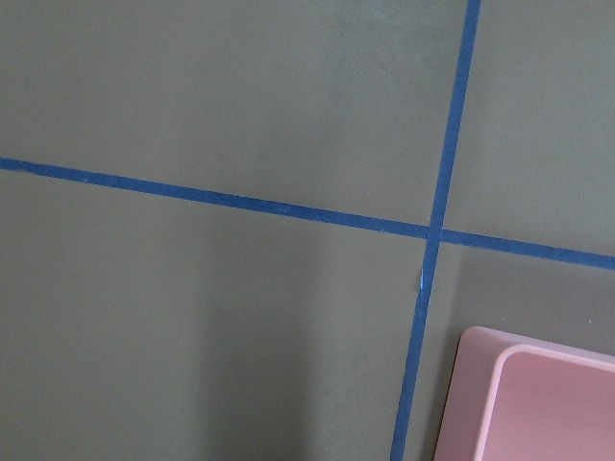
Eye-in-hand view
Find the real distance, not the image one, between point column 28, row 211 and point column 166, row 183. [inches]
4.8 inches.

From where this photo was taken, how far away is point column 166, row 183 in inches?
14.4 inches.

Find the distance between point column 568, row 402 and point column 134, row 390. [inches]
13.5 inches.

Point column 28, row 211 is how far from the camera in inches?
14.7 inches.

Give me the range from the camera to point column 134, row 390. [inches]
14.4 inches.

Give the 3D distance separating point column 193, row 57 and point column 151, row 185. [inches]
4.4 inches.

